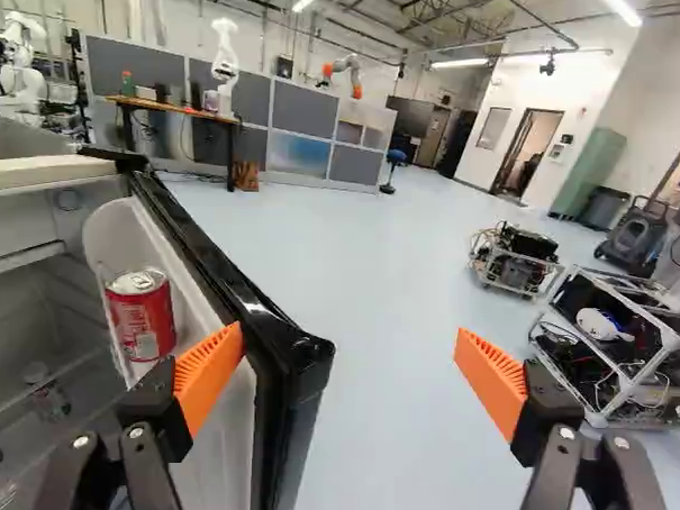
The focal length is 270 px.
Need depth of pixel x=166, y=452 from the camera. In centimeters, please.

10.4

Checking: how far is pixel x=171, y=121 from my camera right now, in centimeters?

299.7

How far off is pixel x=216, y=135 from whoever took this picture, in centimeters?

315.0

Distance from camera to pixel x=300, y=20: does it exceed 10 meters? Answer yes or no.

no

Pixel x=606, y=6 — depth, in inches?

185.9

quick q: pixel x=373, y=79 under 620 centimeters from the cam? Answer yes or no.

no

